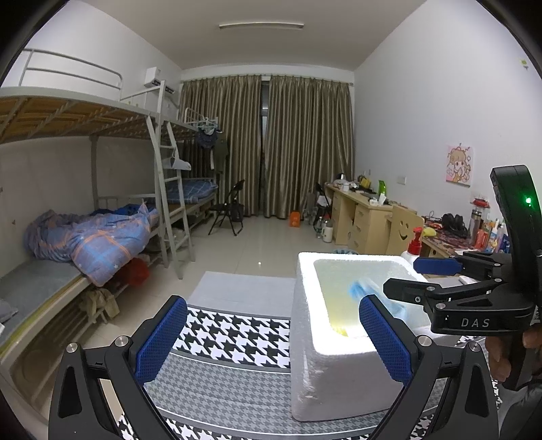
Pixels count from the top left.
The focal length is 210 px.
quick check: the houndstooth cloth at pixel <223, 342> or point <227, 90> closer to cam? Answer: The houndstooth cloth at pixel <223, 342>
quick check: point <315, 199> or the white foam box at pixel <332, 372> closer to cam? Answer: The white foam box at pixel <332, 372>
quick check: point <327, 109> or point <403, 93> closer to cam? Answer: Point <403, 93>
distance camera point <284, 129>
A rough figure will do. Answer: 2.8 metres
